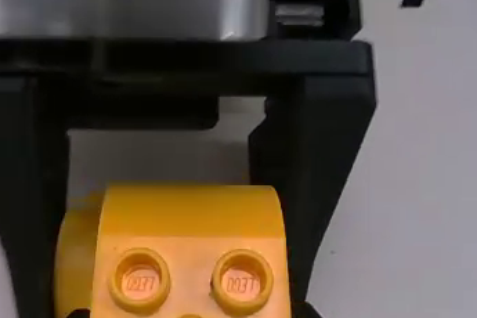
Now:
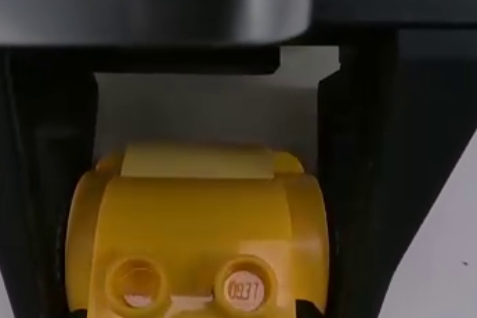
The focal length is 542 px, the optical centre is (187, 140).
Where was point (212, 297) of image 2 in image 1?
moved
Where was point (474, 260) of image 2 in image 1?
[345, 253]
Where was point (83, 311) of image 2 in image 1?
on the gripper
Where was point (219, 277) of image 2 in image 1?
moved
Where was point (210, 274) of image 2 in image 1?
moved
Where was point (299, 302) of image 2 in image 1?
on the gripper
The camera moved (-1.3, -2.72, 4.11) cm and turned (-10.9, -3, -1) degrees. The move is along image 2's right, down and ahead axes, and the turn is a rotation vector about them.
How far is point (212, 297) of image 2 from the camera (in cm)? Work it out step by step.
Same point in image 1: it moved, so can't triangulate
Depth by eye: about 8.2 cm
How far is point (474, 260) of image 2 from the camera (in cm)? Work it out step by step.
Same point in image 1: (345, 253)
Lens distortion: small
Corrected for the turn = (345, 253) rotated by (10.9, 3, 1) degrees = (371, 152)
Shift in y = 152 - 260 = -108 px
Pixels from centre = 152 - 140 = 12 px
Depth = (focal length * move down - pixels from centre * move ahead) / shift = (542 * (-2.72) - 12 * 4.11) / (-108) = (-1474.24 - 49.32) / (-108) = -1523.56 / (-108) = 14.1 cm
